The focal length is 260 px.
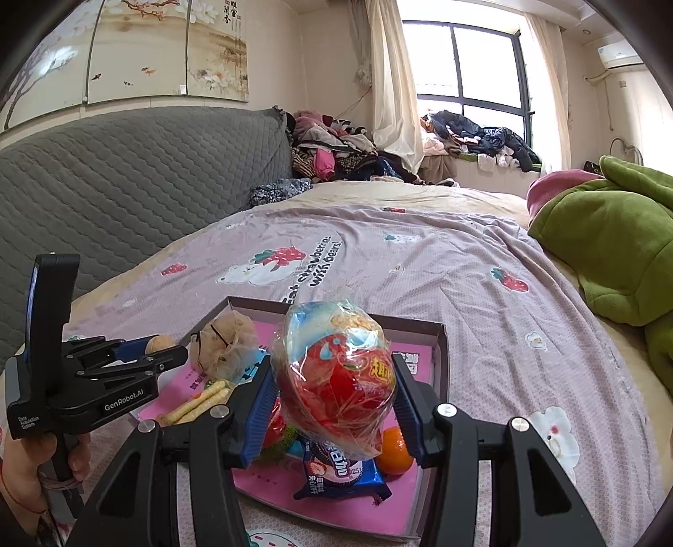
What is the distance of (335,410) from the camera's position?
0.08m

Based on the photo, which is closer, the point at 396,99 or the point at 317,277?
the point at 317,277

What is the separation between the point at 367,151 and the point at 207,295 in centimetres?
174.0

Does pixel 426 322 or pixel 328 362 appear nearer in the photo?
pixel 328 362

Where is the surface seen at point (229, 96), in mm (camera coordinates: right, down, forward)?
(-655, -1245, 1164)

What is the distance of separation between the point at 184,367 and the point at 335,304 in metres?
0.27

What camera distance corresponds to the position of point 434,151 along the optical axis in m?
2.01

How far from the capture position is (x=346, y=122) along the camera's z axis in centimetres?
211.1

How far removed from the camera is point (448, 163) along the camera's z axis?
82.08 inches

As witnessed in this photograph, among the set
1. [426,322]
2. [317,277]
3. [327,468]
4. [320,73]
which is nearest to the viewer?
[327,468]

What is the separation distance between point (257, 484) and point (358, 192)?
1.20m

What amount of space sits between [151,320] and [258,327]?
0.701 ft

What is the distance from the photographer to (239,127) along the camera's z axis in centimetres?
109.8

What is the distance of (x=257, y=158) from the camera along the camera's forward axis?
1217 mm

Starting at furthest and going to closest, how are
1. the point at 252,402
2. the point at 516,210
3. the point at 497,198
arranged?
the point at 497,198 > the point at 516,210 > the point at 252,402

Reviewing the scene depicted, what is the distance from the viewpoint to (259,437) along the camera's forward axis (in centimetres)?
7.7

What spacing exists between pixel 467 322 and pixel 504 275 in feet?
0.50

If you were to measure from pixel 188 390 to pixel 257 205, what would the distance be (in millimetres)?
1096

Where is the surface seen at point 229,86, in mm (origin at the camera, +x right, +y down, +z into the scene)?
(-661, -1308, 1125)

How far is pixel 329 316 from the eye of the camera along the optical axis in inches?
3.95

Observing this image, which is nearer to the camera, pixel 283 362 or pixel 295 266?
pixel 283 362

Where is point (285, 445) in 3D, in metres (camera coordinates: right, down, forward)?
(-0.040, 0.123, 0.183)

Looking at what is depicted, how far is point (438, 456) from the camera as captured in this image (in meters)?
0.06
